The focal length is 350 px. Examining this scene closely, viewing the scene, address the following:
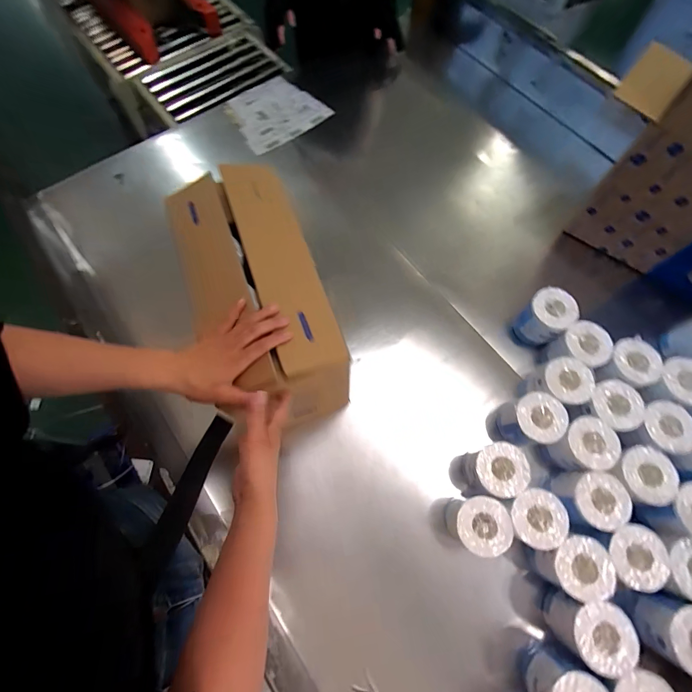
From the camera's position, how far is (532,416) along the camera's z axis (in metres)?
0.693

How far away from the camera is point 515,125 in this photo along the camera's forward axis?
4.005 ft

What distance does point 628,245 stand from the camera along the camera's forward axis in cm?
90.3

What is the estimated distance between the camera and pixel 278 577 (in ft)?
2.400

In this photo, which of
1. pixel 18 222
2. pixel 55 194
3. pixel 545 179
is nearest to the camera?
pixel 18 222

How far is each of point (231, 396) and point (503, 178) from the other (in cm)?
109.9

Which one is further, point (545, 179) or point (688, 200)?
point (545, 179)

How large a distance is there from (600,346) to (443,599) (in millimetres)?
606

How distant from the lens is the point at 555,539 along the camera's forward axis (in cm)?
61.8

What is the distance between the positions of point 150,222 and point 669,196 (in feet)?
4.870

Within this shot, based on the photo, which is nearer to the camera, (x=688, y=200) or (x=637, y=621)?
(x=637, y=621)

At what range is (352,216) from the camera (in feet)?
4.038

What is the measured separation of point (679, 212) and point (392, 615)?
105.6 cm

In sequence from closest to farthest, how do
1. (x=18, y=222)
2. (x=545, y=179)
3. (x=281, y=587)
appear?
(x=281, y=587), (x=18, y=222), (x=545, y=179)

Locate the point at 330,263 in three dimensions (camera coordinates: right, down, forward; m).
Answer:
(-0.059, -0.322, 1.360)

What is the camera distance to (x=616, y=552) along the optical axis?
61.5cm

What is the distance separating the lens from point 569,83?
1.073 metres

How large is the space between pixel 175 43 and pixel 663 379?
2346 mm

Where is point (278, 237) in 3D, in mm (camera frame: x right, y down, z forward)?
(-133, -215, 690)

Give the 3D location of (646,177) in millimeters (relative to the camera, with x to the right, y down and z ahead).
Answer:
(654, -367, 760)

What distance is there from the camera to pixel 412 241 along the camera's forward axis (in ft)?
4.066

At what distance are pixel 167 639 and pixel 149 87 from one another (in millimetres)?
2085

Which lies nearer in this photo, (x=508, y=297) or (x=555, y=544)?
(x=555, y=544)
